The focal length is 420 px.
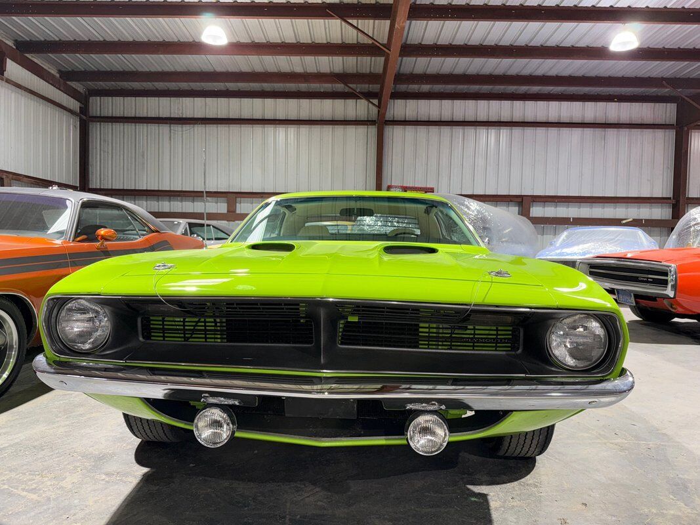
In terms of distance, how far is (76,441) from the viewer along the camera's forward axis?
6.77 ft

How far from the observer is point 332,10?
7.39 metres

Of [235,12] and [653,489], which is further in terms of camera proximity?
[235,12]

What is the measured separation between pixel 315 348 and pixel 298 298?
0.20m

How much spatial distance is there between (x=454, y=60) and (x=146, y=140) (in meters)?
8.31

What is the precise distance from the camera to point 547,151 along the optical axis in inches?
445

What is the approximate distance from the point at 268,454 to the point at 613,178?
12315 millimetres

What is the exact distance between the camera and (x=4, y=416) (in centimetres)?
235

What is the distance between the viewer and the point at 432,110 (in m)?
11.3

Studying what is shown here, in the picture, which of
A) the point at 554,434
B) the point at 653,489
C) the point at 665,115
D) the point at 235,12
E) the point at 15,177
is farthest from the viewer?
the point at 665,115

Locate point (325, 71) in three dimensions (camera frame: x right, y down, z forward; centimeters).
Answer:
(-61, -470, 1043)

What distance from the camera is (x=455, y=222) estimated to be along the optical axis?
247 cm

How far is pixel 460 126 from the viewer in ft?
37.0

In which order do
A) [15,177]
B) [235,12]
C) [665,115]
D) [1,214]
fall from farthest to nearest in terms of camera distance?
[665,115], [15,177], [235,12], [1,214]

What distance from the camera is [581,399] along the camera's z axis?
4.21 ft

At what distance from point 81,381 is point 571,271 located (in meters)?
1.79

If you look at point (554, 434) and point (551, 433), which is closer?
point (551, 433)

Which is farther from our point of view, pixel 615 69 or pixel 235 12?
pixel 615 69

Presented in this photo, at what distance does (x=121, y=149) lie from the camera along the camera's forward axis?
1170 cm

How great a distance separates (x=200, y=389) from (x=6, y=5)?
9627 mm

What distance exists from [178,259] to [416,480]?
1.31m

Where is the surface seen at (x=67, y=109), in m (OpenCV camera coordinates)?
(-7.20, -3.89, 10.80)

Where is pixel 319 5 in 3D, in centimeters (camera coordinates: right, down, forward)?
(-54, -447, 737)
